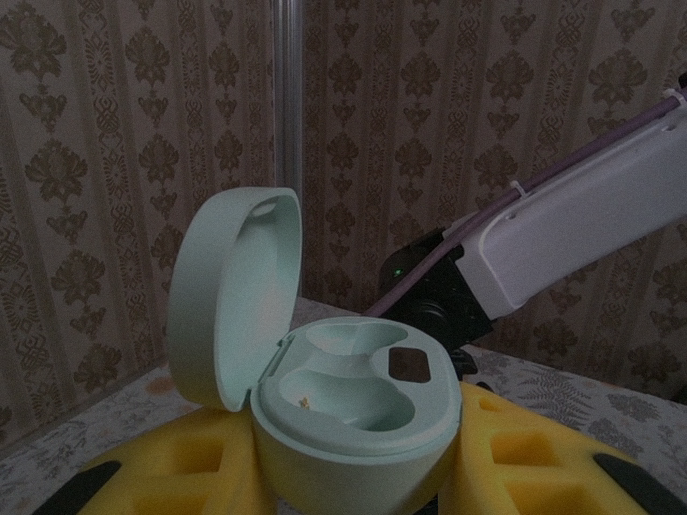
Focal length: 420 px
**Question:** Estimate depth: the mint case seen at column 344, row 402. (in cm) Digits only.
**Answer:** 9

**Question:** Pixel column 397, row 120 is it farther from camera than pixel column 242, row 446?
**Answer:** Yes.

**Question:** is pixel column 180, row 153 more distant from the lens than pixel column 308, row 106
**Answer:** No.

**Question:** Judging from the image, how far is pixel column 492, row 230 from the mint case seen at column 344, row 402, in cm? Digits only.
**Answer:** 19

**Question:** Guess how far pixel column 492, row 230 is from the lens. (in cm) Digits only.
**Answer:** 25

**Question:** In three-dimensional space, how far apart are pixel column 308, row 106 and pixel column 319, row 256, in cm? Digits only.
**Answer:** 30

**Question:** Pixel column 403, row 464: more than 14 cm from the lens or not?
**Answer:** No.

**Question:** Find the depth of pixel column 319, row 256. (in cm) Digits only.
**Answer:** 90

